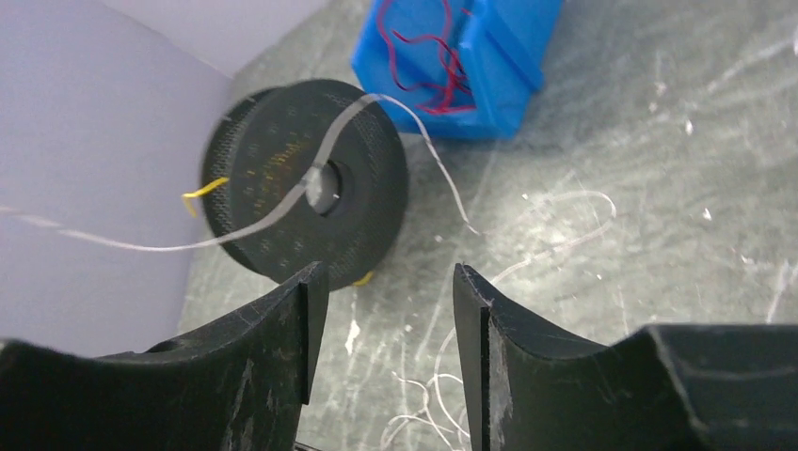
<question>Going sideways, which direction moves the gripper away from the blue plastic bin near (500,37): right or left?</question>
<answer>left</answer>
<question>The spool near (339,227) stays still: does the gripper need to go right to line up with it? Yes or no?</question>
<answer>no</answer>
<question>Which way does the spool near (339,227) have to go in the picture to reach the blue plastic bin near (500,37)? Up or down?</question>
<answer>up</answer>
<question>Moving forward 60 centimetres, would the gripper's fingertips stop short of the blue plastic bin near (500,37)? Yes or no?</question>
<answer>no</answer>
